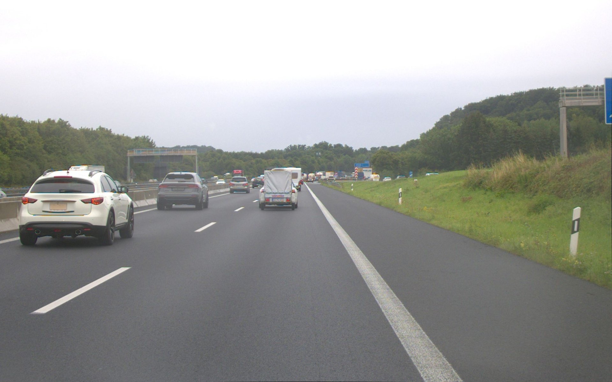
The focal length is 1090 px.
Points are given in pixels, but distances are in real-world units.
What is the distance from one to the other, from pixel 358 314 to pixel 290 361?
337cm

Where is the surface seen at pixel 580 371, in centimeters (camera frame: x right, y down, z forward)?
(218, 145, 861)

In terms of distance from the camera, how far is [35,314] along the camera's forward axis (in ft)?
39.3

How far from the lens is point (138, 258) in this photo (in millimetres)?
20067

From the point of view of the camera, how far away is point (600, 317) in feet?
39.3

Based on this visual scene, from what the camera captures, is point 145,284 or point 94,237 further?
point 94,237

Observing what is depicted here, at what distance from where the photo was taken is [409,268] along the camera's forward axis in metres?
18.4

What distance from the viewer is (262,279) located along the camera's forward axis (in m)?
16.0

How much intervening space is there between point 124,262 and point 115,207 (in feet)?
13.5

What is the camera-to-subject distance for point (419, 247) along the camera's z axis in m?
23.9

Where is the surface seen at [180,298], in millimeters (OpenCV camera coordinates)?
(-1524, 1366, 13482)

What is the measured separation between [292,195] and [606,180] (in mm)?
17406

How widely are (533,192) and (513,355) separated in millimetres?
35908

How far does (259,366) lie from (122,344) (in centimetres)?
171

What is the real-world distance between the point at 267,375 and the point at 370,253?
1342cm

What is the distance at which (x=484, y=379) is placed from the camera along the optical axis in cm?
832

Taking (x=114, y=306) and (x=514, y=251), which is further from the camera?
(x=514, y=251)

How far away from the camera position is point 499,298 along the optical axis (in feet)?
45.5

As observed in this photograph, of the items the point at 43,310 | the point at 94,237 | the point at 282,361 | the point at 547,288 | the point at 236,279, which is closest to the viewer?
the point at 282,361

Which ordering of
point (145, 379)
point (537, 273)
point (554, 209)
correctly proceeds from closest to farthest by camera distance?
point (145, 379) → point (537, 273) → point (554, 209)

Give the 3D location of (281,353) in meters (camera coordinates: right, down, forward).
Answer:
(-0.19, 1.43, 9.44)

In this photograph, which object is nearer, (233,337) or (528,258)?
(233,337)

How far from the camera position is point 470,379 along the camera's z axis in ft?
27.6
